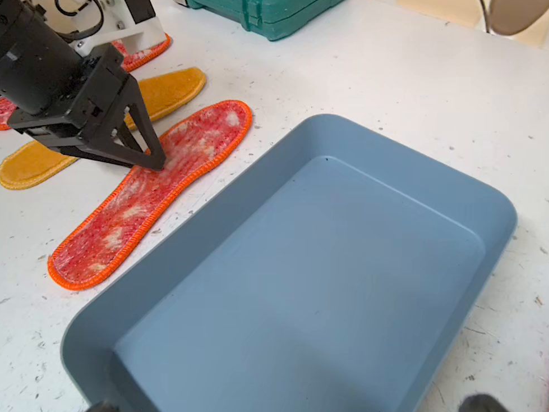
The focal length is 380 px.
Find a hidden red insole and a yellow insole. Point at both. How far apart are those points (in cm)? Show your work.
Hidden red insole: pixel (199, 142), depth ≈ 39.3 cm
Yellow insole: pixel (35, 163), depth ≈ 39.2 cm
Gap in the image plane ≈ 17.3 cm
Depth gap = 39.3 - 39.2 = 0.1 cm
Total distance = √(gap in the image plane² + depth gap²) = √(17.3² + 0.1²) = 17.3 cm
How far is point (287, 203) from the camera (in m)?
0.329
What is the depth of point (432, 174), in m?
0.308
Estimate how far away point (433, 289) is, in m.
0.273
